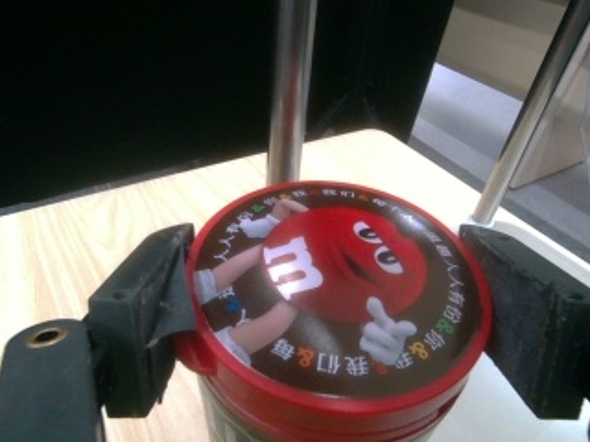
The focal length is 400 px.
Prompt: please estimate depth for the spot at (539, 61)
(in m)
Response: Approximately 1.139 m

Prompt: distance from camera to the chrome post at (292, 87)? (in m)
Response: Approximately 0.124 m

Prompt: Give the depth of the spot at (113, 216) relative to the camera. (in m)
Response: Approximately 0.354 m

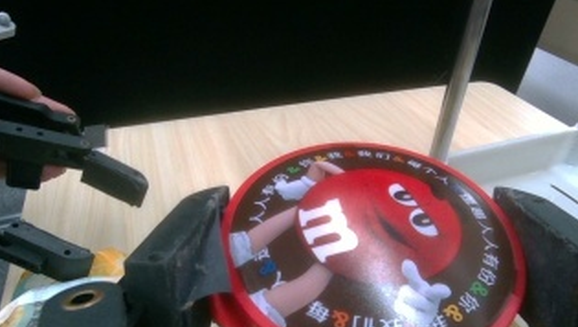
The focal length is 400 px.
Prompt: please estimate depth for the red cartoon-printed lid at (366, 239)
(in m)
Response: Approximately 0.079 m

Prompt: distance from camera to the spot at (101, 103)? (in m)
Response: Approximately 0.719 m

Prompt: Give the depth of the spot at (336, 157) relative to the camera. (in m)
Response: Approximately 0.099 m

